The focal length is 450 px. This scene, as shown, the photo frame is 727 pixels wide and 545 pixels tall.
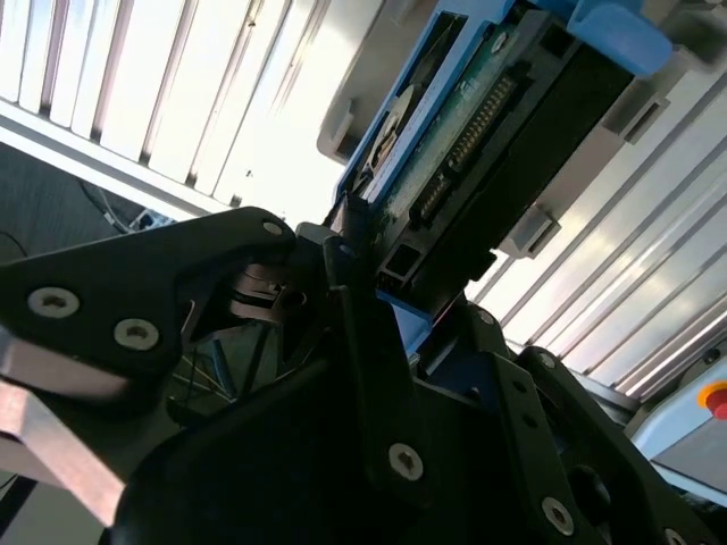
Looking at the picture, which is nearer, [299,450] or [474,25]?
[299,450]

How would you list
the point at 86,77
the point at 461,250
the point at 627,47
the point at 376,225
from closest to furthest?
the point at 627,47
the point at 461,250
the point at 376,225
the point at 86,77

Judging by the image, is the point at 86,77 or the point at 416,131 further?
the point at 86,77

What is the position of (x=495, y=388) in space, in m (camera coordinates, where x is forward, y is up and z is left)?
(0.097, -0.026, -0.029)

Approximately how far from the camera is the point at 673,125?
0.343 metres

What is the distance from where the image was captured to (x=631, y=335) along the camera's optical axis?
0.452 metres

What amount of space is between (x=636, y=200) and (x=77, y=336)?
0.419m

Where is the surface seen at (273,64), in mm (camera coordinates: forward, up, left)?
(328, 150, 65)

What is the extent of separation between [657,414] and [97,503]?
534 mm

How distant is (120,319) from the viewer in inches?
2.77

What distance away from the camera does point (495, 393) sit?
0.317ft

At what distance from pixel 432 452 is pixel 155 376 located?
0.044 m

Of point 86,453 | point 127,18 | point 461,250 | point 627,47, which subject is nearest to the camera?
point 86,453

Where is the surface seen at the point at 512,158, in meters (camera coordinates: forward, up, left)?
(0.101, 0.025, -0.034)

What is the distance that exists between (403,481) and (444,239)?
0.064m

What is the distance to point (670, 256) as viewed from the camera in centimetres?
40.2

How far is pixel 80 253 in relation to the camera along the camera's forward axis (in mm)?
78

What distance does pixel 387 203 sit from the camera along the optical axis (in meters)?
0.139

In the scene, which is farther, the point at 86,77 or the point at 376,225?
the point at 86,77

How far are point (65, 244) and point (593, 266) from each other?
1.488m

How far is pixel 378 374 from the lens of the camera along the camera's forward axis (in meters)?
0.082

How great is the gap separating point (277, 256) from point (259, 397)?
0.139 ft

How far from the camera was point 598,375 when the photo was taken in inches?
18.94
